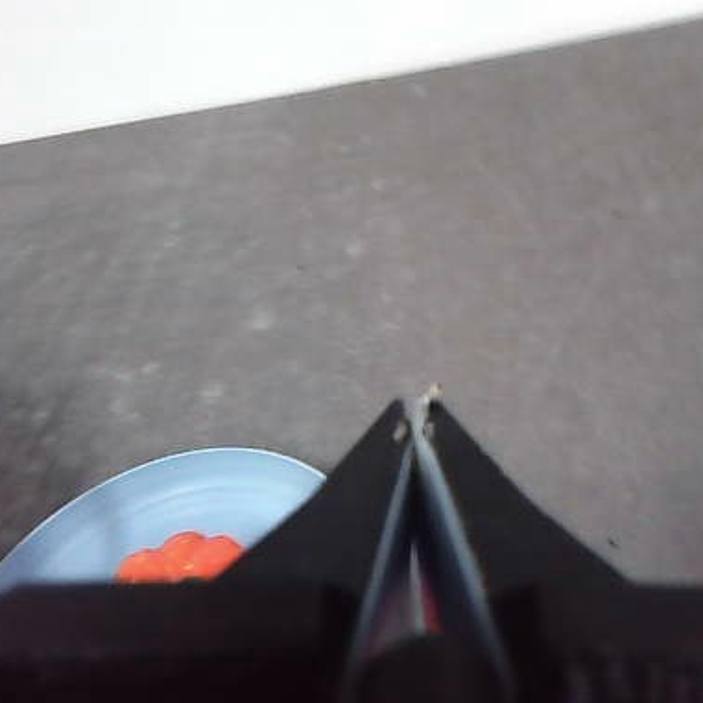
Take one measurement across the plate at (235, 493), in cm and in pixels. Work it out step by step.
True span ≈ 15.1 cm
Opposite edges: (13, 548), (320, 473)
Span in the image = √((320 − 13)² + (548 − 473)²) = 316 px
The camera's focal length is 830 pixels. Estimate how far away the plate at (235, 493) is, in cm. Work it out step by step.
Depth = focal length × true span ÷ span in the image = 830 × 15.1 ÷ 316 = 39.7 cm
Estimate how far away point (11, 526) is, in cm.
44.9
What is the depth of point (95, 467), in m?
0.473
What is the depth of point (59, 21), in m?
0.767
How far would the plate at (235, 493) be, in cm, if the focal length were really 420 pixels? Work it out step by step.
Depth = focal length × true span ÷ span in the image = 420 × 15.1 ÷ 316 = 20.1 cm
